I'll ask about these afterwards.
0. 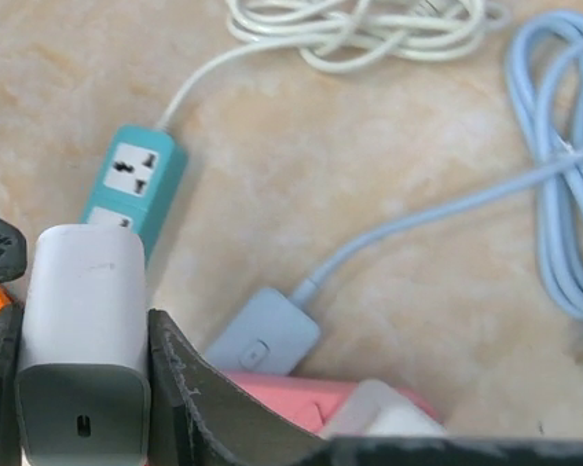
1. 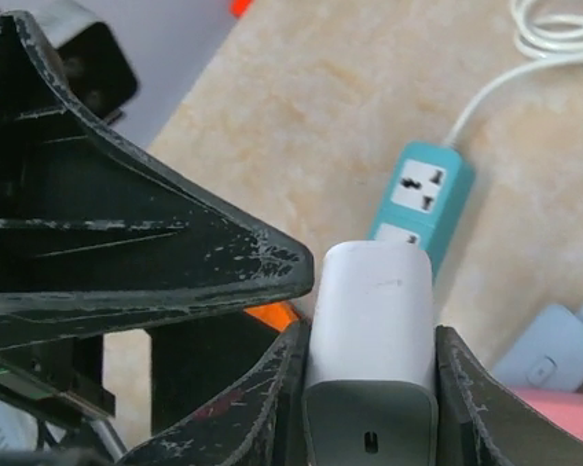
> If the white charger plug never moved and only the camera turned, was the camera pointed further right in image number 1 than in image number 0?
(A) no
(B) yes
A
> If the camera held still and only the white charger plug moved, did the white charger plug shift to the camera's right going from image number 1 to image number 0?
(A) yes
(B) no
B
